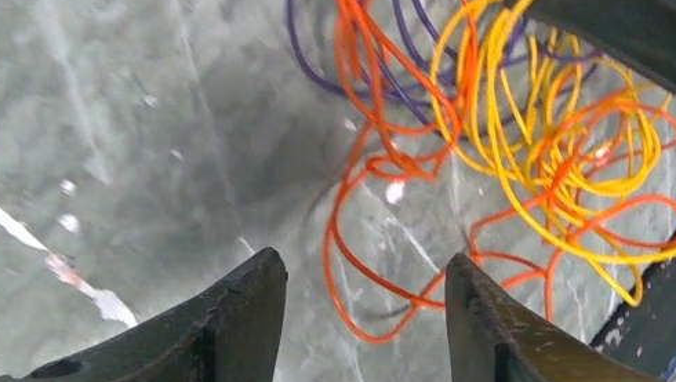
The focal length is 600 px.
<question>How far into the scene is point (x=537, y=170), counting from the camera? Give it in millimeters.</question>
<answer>I'd estimate 213 millimetres.</answer>
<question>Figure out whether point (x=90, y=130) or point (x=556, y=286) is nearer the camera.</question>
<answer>The nearer one is point (x=90, y=130).</answer>
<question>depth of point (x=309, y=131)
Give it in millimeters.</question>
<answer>The depth is 178 millimetres.</answer>
